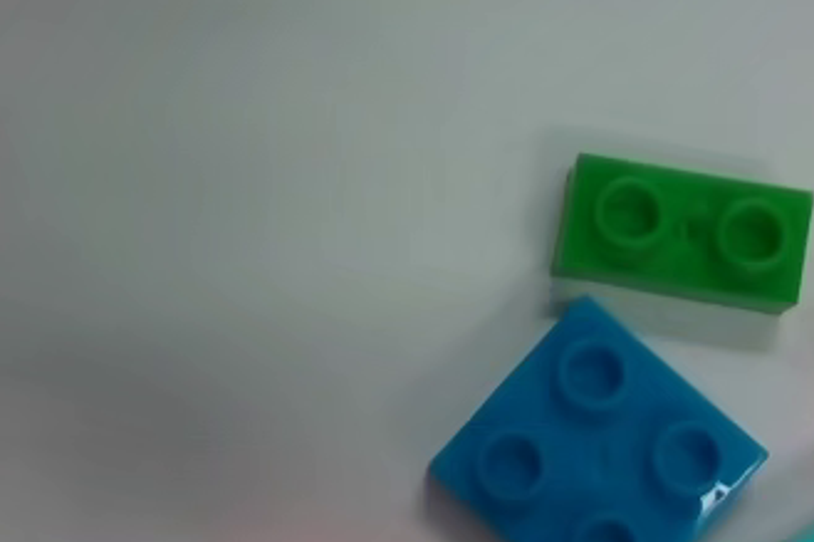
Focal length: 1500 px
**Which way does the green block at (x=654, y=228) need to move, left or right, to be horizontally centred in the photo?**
left

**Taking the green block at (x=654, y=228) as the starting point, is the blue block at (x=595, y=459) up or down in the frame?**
down

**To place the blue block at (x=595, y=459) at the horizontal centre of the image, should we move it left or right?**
left

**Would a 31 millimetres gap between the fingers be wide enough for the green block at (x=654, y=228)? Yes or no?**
yes

